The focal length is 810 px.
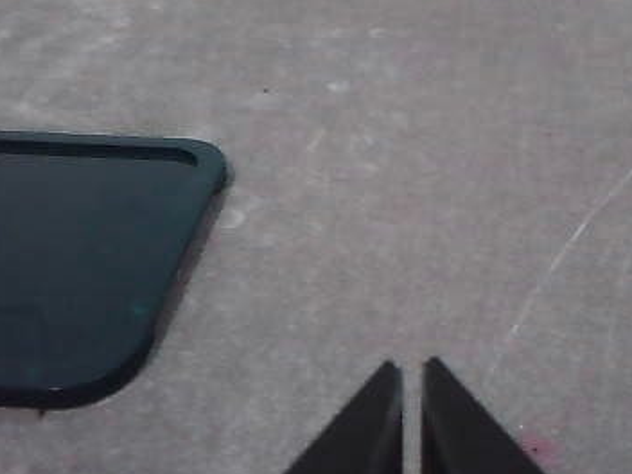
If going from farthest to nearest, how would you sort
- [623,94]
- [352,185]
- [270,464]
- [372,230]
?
[623,94]
[352,185]
[372,230]
[270,464]

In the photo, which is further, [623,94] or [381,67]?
[381,67]

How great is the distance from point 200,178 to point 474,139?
14.0 cm

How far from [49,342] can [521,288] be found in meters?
0.174

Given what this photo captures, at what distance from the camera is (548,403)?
10.50 inches

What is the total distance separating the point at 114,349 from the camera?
28.9 cm

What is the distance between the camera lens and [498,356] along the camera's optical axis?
0.286 metres

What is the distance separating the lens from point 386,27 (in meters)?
0.528

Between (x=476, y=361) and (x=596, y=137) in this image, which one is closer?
(x=476, y=361)

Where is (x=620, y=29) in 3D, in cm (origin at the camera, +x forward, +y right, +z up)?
(52.0, 20.4, 13.9)

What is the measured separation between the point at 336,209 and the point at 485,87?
0.484ft

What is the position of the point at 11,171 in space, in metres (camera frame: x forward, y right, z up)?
(0.388, -0.138, 0.031)

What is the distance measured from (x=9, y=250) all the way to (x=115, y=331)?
0.070m

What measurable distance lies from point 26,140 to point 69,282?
113mm

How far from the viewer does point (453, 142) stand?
1.333ft

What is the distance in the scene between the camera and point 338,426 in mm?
101

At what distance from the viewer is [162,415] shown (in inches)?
10.70

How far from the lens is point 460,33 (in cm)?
51.8

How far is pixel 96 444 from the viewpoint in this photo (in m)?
0.264

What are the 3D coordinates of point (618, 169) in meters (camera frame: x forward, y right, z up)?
(0.381, 0.147, 0.033)

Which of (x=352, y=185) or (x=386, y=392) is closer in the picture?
(x=386, y=392)

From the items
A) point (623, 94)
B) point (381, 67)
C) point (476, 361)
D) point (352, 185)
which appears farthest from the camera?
point (381, 67)

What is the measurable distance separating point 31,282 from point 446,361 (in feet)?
0.523
